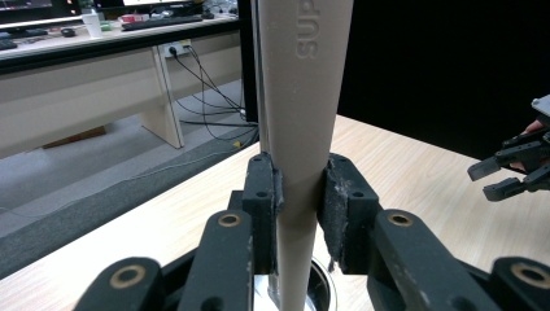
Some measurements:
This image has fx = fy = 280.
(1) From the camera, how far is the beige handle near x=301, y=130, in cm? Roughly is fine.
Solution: It's 8 centimeters away.
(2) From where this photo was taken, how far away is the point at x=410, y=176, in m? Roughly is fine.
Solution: Estimated at 0.56 meters.
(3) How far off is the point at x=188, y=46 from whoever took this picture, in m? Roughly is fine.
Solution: It's about 1.57 meters away.
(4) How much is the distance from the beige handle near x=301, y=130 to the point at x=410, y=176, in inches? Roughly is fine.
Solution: Estimated: 21 inches.
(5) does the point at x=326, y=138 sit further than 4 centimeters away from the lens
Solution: Yes
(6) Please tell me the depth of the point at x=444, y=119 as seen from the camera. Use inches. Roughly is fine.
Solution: Somewhere near 41 inches.
